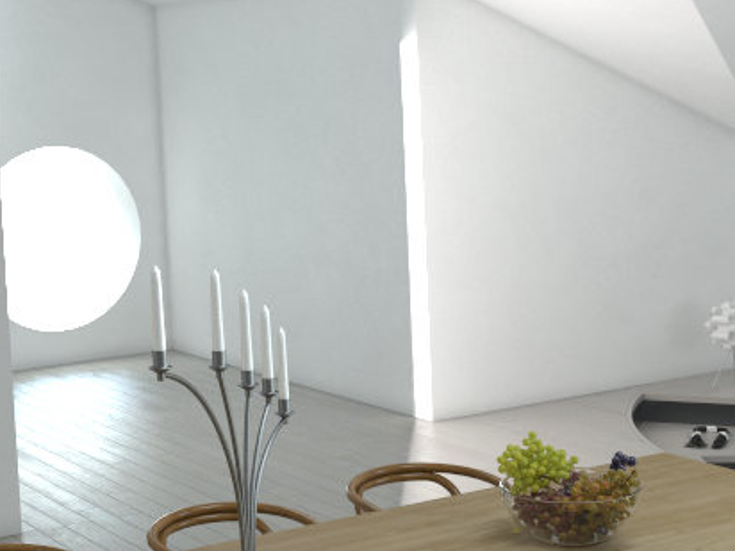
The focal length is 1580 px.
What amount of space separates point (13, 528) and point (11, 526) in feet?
0.05

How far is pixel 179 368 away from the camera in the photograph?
11.3 metres

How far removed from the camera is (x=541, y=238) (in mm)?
9669

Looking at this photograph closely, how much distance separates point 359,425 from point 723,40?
9.70ft

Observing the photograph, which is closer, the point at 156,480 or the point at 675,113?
the point at 156,480

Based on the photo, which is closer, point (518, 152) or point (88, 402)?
point (518, 152)

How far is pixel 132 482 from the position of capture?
8115 mm

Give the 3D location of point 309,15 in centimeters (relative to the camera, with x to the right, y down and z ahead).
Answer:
(-37, -165, 996)

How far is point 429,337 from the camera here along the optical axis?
9268mm

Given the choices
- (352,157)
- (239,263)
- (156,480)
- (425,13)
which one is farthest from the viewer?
(239,263)

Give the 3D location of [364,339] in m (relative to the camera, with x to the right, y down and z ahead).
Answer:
(-0.02, 0.39, 9.84)

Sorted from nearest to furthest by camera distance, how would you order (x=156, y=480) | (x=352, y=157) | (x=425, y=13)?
(x=156, y=480) < (x=425, y=13) < (x=352, y=157)

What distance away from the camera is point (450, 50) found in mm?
9186

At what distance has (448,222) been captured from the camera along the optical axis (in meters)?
9.28

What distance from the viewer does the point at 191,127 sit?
11.5 m

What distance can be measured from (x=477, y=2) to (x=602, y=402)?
250cm

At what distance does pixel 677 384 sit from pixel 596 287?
829 millimetres

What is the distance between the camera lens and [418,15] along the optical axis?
29.7 ft

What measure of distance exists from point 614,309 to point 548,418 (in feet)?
3.45

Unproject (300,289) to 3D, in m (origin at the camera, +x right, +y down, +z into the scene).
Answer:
(-0.44, 0.09, 10.41)

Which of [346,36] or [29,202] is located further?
[29,202]

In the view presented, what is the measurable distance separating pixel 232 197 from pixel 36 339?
185 centimetres

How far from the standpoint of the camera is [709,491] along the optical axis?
15.4 ft
